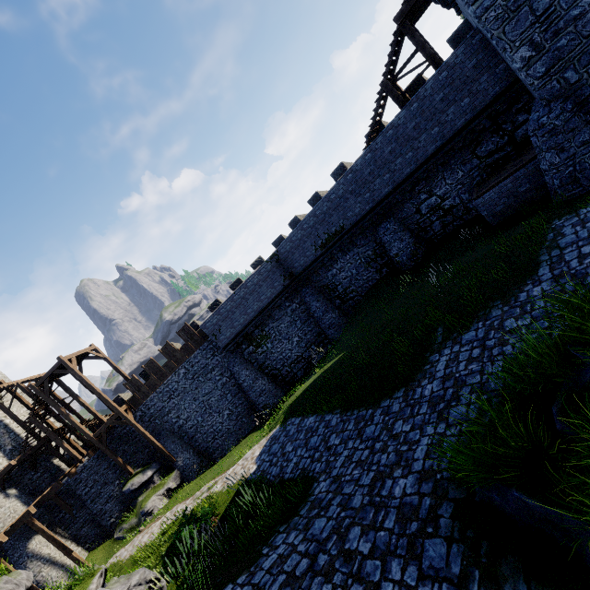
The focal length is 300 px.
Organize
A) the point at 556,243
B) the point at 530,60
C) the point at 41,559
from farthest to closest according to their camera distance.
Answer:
the point at 41,559, the point at 530,60, the point at 556,243

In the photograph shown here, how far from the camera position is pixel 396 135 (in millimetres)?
14969

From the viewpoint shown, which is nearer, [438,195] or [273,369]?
[438,195]

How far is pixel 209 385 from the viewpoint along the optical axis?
24.4 metres

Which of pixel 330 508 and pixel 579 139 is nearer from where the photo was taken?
pixel 330 508

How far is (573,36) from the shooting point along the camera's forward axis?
8773mm

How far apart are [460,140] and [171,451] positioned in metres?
28.3

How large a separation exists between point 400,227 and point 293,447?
13.2 m

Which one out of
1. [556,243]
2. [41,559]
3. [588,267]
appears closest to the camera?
[588,267]

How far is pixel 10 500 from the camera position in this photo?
21672mm

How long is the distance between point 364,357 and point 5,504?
28480mm

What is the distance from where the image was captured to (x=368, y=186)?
1700 centimetres

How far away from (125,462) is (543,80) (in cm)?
3284

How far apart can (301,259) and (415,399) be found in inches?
609

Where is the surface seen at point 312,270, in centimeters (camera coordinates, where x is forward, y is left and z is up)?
(2253, -130, 187)

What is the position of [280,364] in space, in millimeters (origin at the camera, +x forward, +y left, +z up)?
(24578, 1191, -5799)

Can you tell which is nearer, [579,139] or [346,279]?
[579,139]

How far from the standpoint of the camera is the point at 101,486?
23.0 m

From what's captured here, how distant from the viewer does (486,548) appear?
409 centimetres

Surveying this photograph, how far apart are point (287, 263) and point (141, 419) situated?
57.5 ft

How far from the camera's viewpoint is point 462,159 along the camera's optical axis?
14656 mm

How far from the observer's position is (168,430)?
24.3 meters

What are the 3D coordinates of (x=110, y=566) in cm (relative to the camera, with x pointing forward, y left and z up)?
(1652, 1035, -1520)
